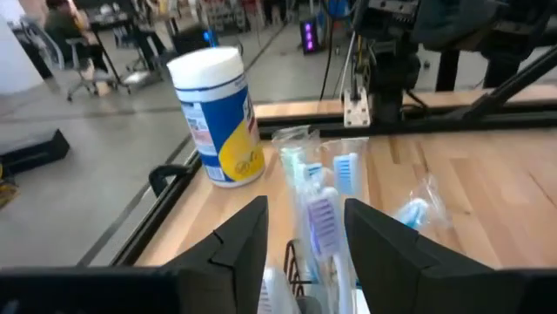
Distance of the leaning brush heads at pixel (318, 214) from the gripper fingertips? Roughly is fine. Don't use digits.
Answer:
five centimetres
